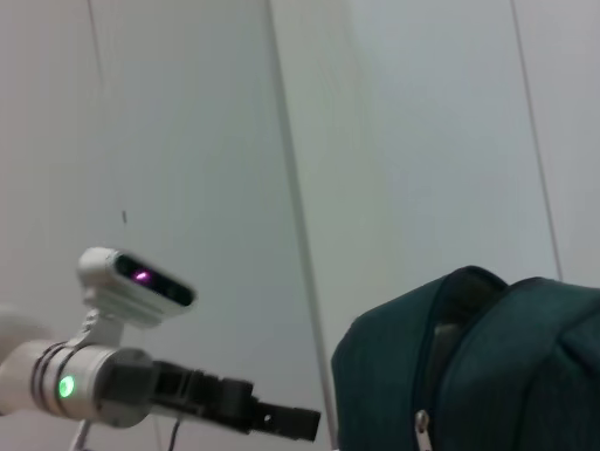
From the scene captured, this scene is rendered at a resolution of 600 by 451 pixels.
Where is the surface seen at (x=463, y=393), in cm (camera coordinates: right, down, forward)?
(8.2, 8.3, 35.1)

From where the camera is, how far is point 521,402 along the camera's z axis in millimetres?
338

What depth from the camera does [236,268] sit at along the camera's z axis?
1.578m

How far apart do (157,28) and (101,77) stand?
166mm

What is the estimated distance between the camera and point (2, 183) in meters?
1.510

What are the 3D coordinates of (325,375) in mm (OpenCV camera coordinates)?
(58, 337, 1587)

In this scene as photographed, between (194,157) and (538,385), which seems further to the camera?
(194,157)

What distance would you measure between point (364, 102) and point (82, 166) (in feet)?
2.246

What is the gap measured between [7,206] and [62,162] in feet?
0.472

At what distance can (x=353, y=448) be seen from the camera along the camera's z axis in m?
0.391

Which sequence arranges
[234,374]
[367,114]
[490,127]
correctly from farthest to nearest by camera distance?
1. [234,374]
2. [367,114]
3. [490,127]

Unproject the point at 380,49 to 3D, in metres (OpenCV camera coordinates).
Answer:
(0.123, -0.268, 1.084)

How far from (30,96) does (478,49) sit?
1.040 metres

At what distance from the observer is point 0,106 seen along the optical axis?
1521 mm

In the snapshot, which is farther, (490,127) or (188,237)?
(188,237)

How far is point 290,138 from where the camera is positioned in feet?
5.220

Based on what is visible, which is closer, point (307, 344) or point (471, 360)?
point (471, 360)

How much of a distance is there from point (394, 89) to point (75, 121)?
0.791m

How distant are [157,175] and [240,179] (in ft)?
0.594

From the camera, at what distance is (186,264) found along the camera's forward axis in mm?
1561

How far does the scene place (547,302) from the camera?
14.54 inches

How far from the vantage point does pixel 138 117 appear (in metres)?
1.569

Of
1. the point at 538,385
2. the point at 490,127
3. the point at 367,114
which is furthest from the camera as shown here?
the point at 367,114
